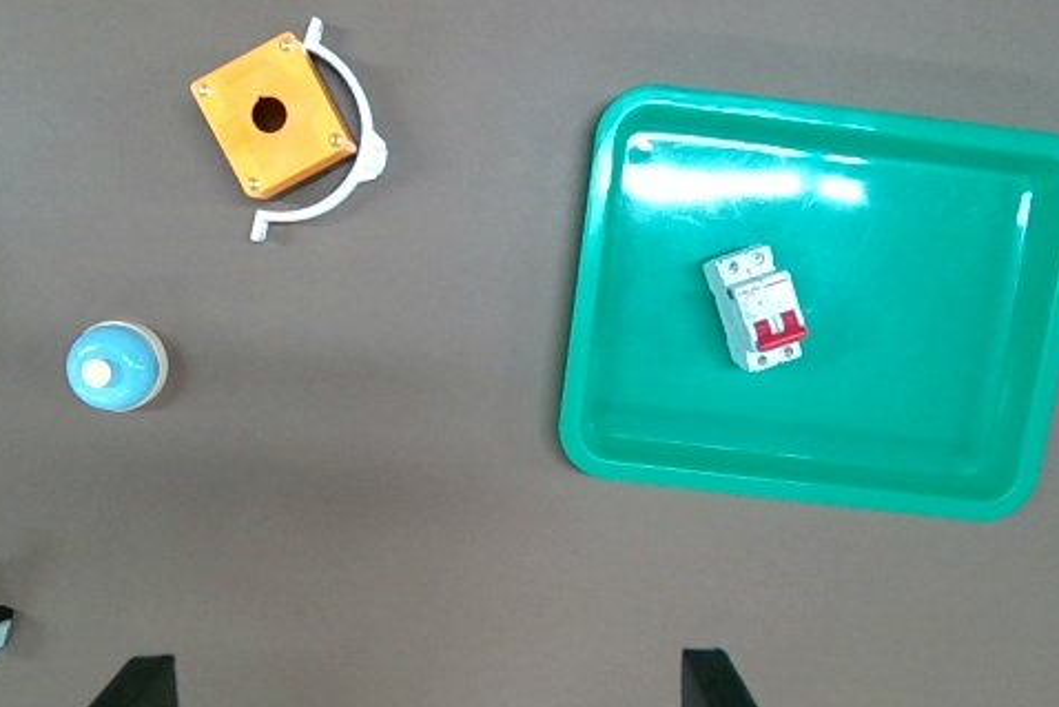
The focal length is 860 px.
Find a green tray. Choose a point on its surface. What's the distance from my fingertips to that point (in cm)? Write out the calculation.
Where the fingertips would meet: pixel (429, 668), depth ≈ 16.4 cm
Green tray: pixel (927, 236), depth ≈ 58.5 cm
Ahead = object depth - fingertip depth = 58.5 - 16.4 = 42.1 cm
Right of the fingertips ≈ 31.3 cm
Down from the fingertips ≈ -14.2 cm
Distance = √(ahead² + right² + down²) = √(42.1² + 31.3² + (-14.2)²) = 54.3 cm
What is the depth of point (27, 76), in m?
0.586
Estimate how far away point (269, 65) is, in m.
0.528
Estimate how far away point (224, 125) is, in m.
0.534
